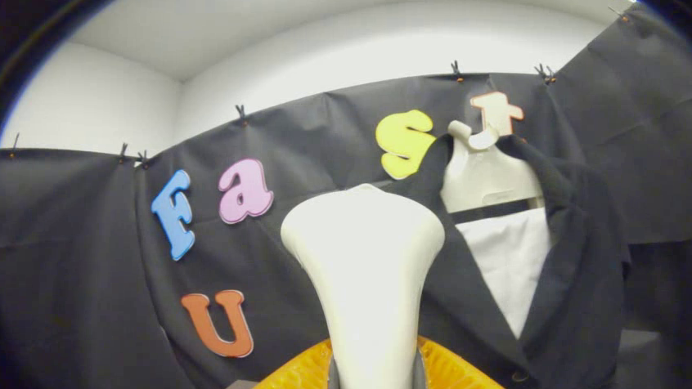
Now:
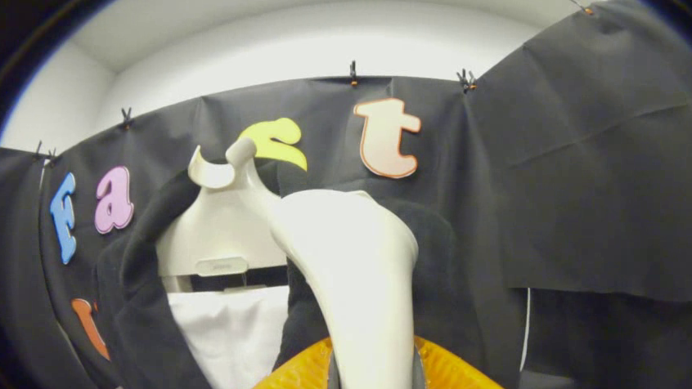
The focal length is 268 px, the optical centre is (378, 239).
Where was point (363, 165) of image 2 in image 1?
hidden
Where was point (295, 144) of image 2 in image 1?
[429, 131]
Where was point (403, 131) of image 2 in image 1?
[512, 118]
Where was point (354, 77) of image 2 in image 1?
[458, 74]
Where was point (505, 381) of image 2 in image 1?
[606, 336]
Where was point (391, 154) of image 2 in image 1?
hidden
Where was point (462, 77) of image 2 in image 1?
[541, 71]
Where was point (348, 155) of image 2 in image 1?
hidden
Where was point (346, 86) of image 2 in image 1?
[454, 82]
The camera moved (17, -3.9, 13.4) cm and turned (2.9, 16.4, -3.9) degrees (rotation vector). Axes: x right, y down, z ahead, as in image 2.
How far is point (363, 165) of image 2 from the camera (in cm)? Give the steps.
Same point in image 1: hidden, so can't triangulate
Depth by eye ≈ 66.5 cm
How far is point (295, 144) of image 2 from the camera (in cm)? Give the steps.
Same point in image 1: (429, 131)
Lens distortion: too large to triangulate
Depth by eye ≈ 60.9 cm
